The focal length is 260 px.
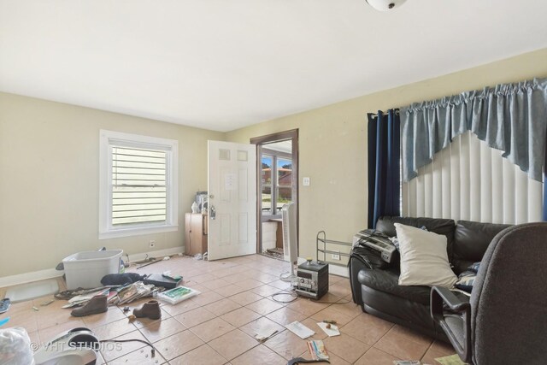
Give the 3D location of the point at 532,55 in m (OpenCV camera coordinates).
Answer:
(2.32, -1.14, 2.29)

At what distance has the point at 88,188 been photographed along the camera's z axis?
385 centimetres

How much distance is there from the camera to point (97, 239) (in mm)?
3922

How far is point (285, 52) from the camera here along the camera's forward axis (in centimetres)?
236

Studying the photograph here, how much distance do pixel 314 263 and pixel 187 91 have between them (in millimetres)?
2672

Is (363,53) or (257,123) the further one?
(257,123)

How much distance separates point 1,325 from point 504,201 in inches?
184

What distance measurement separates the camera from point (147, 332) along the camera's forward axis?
215 centimetres

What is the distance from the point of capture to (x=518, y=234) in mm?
993

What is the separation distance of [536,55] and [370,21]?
5.41 ft

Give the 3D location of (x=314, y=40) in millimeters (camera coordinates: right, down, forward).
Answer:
(345, -1206, 2172)

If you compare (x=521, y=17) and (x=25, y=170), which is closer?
(x=521, y=17)

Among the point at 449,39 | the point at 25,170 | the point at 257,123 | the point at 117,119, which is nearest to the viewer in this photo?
the point at 449,39

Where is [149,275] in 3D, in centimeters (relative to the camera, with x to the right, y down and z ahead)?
(-161, 121, 333)

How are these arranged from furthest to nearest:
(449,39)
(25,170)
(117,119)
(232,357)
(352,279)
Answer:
(117,119) > (25,170) > (352,279) > (449,39) > (232,357)

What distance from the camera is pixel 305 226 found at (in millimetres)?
4039

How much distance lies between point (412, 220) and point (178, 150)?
4042 mm

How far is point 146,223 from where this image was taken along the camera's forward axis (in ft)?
14.8

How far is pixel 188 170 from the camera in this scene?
5.00m

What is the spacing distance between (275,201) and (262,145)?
4.88ft

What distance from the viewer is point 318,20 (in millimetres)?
1915

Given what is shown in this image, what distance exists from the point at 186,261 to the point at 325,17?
3.96 metres

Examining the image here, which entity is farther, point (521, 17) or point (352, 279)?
point (352, 279)
